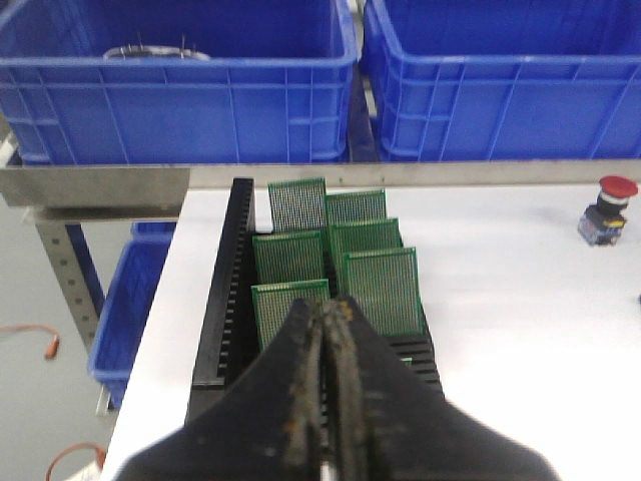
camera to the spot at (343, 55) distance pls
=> It's roughly 53.8 cm from the lens.
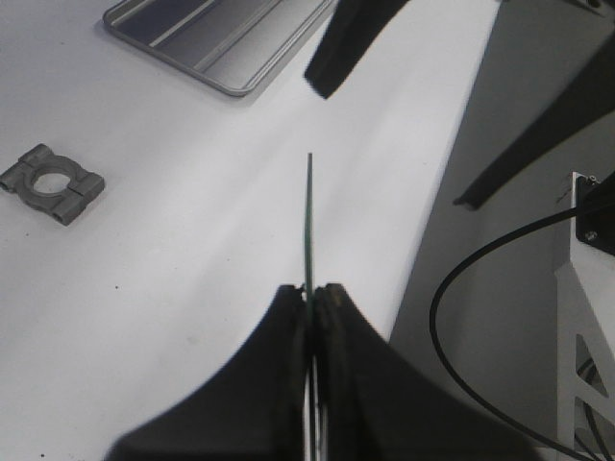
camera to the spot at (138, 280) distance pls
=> It's roughly 29.5 cm from the lens.
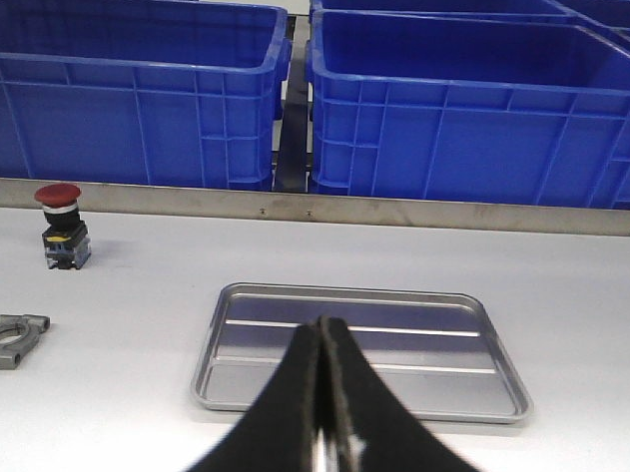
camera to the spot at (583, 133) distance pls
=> It's roughly 49.7 cm from the lens.
